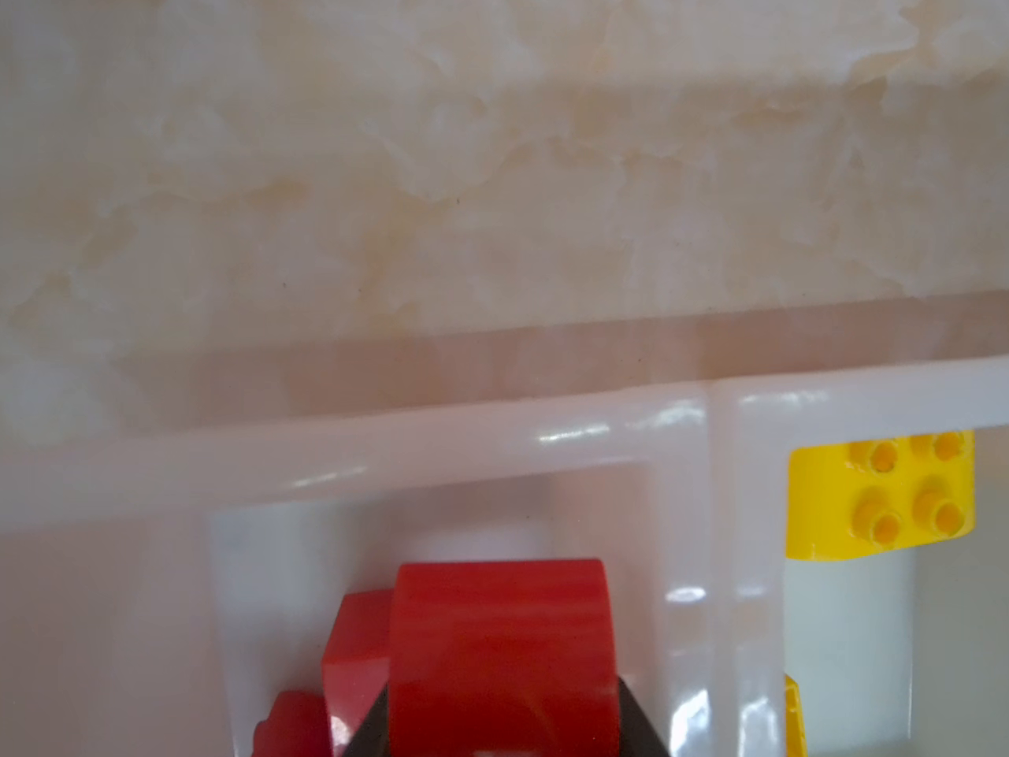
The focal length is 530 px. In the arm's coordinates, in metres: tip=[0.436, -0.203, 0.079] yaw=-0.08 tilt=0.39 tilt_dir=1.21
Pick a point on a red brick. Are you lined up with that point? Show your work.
Red brick: at (502, 631)
Going straight down, the gripper lands at: (502, 704)
Error right in the picture ≈ -0.002 m
Error up in the picture ≈ 0.023 m
Picture right, in the arm's axes = (cos(yaw), sin(yaw)) = (cos(-0.08), sin(-0.08)) = (0.997, -0.080)
Picture up, in the arm's axes = (-sin(yaw), cos(yaw)) = (0.080, 0.997)
Move = error right × picture right + error up × picture up = -0.002 × (0.997, -0.080) + 0.023 × (0.080, 0.997) = (0.000, 0.023) m
Goal = tip + move = (0.436, -0.203) + (0.000, 0.023) = (0.436, -0.180) m
Distance to move = √(0.000² + 0.023²) = 0.023 m
Lined up (within 0.02 m)? 0.023 ≥ 0.02, so no
